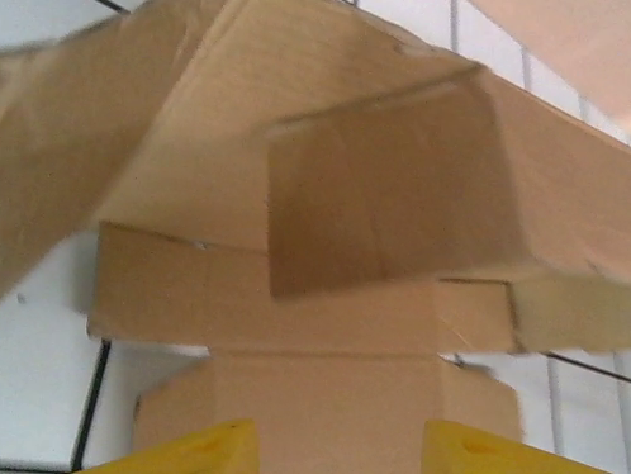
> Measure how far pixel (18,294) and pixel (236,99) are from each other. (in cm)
12.0 centimetres
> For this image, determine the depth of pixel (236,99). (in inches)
4.8 inches
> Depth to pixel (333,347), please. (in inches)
9.9 inches
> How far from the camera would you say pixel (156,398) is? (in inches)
7.7 inches
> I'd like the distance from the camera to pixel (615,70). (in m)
0.494 metres
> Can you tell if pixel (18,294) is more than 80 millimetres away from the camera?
yes
